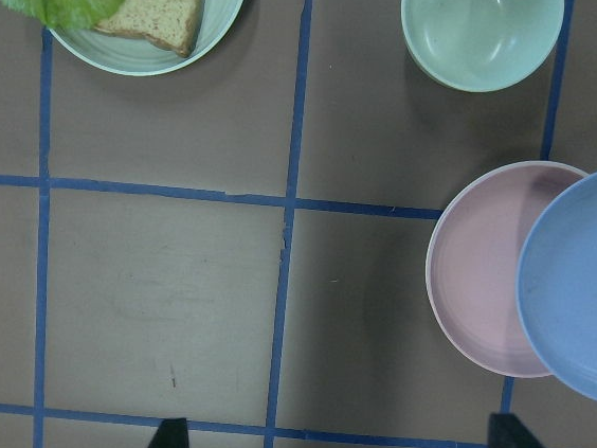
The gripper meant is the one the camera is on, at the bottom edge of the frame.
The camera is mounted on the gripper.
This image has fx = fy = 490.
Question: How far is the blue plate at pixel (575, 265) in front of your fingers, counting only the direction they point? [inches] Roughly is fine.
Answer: I'd say 11 inches.

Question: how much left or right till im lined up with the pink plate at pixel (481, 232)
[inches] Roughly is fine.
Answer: Just about 7 inches to the right.

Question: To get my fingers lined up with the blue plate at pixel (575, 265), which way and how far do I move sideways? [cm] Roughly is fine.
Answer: 24 centimeters to the right.

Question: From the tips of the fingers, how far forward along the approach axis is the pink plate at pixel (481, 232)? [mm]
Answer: It's 330 millimeters.

